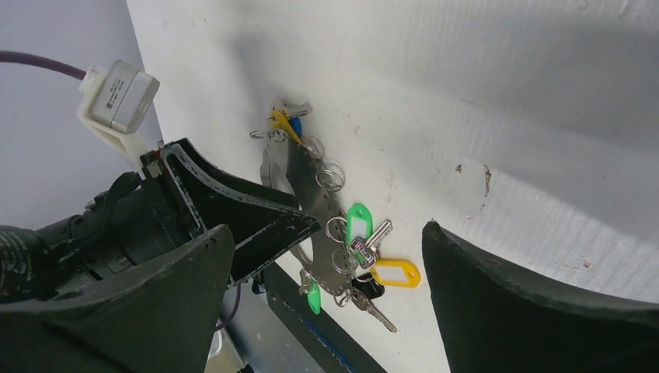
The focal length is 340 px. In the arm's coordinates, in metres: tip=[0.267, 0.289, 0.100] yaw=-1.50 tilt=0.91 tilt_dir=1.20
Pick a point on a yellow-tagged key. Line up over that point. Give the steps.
Yellow-tagged key: at (394, 272)
Going straight down, the gripper lands at: (435, 172)
Gap right in the image ≈ -0.017 m
Gap up in the image ≈ -0.091 m
Image right, in the arm's axes = (cos(yaw), sin(yaw)) = (cos(-1.50), sin(-1.50)) = (0.071, -0.997)
Image up, in the arm's axes = (-sin(yaw), cos(yaw)) = (0.997, 0.071)
Move = gap right * image right + gap up * image up = -0.017 * (0.071, -0.997) + (-0.091) * (0.997, 0.071) = (-0.092, 0.010) m
New position = tip + move = (0.267, 0.289) + (-0.092, 0.010) = (0.175, 0.299) m
Distance to move = sqrt((-0.092)^2 + 0.010^2) = 0.093 m
Lined up before the move (within 0.02 m)? 0.093 >= 0.02, so no
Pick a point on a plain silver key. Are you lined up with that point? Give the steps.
Plain silver key: at (362, 302)
Going straight down, the gripper lands at: (435, 172)
Gap right in the image ≈ -0.047 m
Gap up in the image ≈ -0.150 m
Image right, in the arm's axes = (cos(yaw), sin(yaw)) = (cos(-1.50), sin(-1.50)) = (0.071, -0.997)
Image up, in the arm's axes = (-sin(yaw), cos(yaw)) = (0.997, 0.071)
Move = gap right * image right + gap up * image up = -0.047 * (0.071, -0.997) + (-0.150) * (0.997, 0.071) = (-0.153, 0.036) m
New position = tip + move = (0.267, 0.289) + (-0.153, 0.036) = (0.114, 0.325) m
Distance to move = sqrt((-0.153)^2 + 0.036^2) = 0.157 m
Lined up (within 0.02 m)? 0.157 >= 0.02, so no
